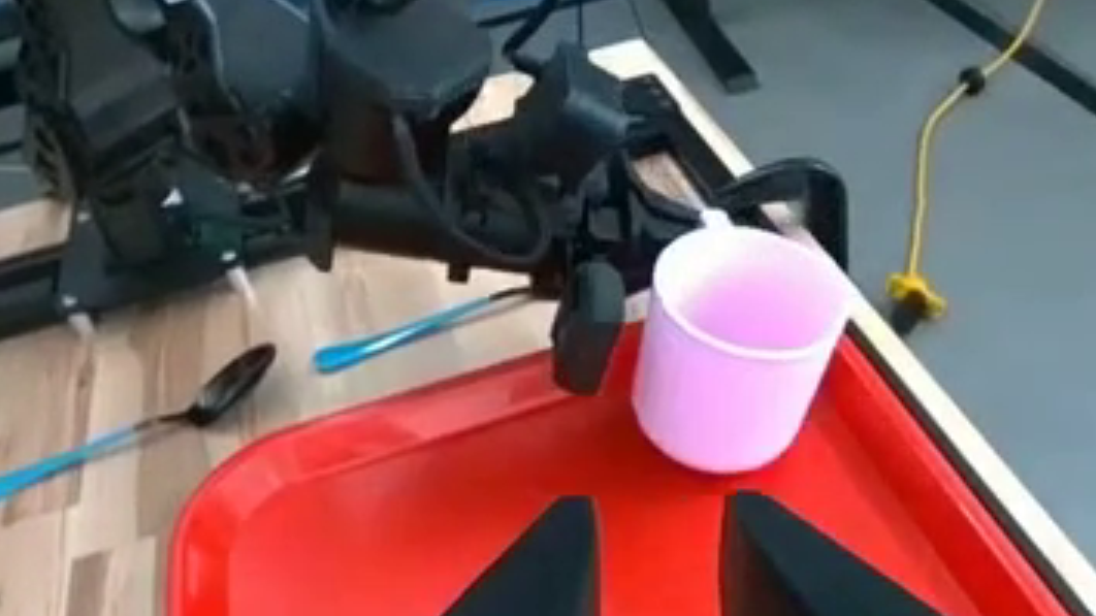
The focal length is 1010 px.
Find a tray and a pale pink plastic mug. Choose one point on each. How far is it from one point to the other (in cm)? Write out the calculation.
Tray: pixel (357, 515), depth ~ 51.1 cm
Pale pink plastic mug: pixel (747, 292), depth ~ 48.2 cm
Difference in the image plane ~ 22.2 cm
Depth difference = 51.1 - 48.2 = 2.9 cm
Distance = sqrt(difference in the image plane**2 + depth difference**2) = sqrt(22.2**2 + 2.9**2) = 22.4 cm
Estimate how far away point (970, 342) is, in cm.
179.8
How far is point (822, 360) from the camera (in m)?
0.439
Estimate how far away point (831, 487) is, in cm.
47.8
